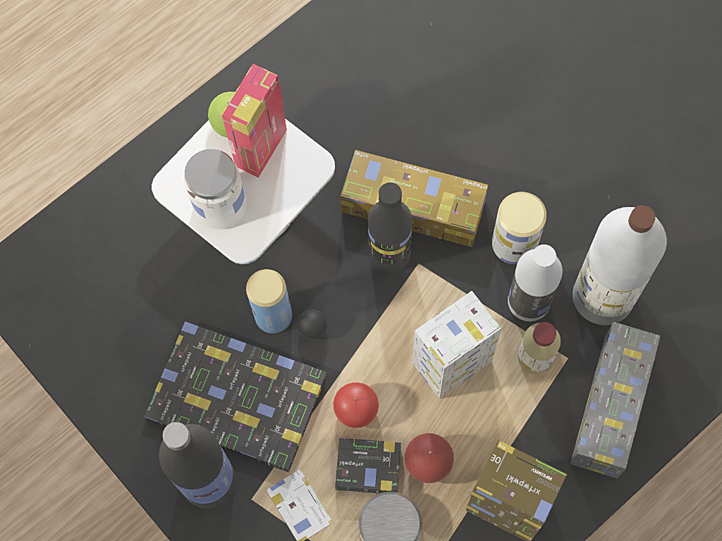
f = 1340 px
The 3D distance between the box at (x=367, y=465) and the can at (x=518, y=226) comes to 38 centimetres.
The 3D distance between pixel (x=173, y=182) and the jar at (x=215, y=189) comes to 15 centimetres.
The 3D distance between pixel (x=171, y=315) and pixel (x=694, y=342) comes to 74 centimetres.
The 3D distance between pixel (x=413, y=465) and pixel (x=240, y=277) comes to 38 centimetres.
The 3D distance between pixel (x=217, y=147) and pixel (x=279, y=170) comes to 10 centimetres.
